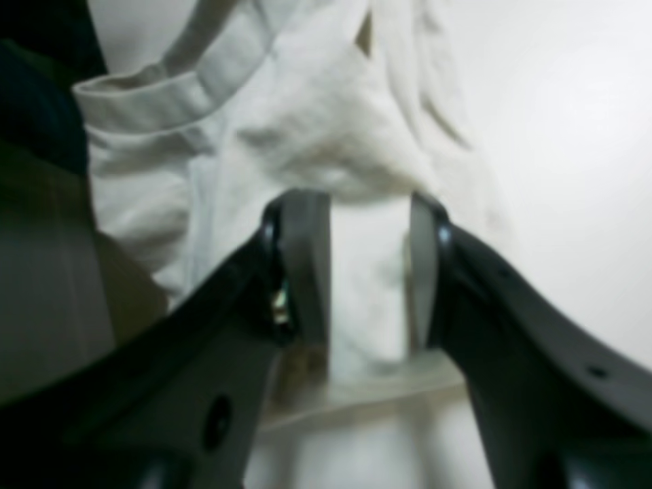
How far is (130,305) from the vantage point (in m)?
1.441

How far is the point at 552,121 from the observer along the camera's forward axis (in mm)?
145

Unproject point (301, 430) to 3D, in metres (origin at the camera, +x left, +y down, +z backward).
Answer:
(0.011, 0.091, -0.184)

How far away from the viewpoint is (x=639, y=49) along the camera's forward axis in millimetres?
133

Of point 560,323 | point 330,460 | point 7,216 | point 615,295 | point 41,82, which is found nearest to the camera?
point 560,323

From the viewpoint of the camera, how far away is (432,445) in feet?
0.506

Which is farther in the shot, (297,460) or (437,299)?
(297,460)

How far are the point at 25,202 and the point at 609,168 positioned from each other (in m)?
1.764

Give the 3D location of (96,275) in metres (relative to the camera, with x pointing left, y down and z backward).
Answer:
(0.866, 0.118, -1.523)

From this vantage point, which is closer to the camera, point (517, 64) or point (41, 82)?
point (517, 64)

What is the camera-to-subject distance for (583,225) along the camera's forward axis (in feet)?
0.449

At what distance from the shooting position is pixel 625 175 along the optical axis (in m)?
0.132

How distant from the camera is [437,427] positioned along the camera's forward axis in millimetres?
154

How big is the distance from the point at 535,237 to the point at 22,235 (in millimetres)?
1691

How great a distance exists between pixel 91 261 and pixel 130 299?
24.1cm

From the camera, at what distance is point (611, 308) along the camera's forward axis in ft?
0.426

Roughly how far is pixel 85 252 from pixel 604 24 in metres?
1.728
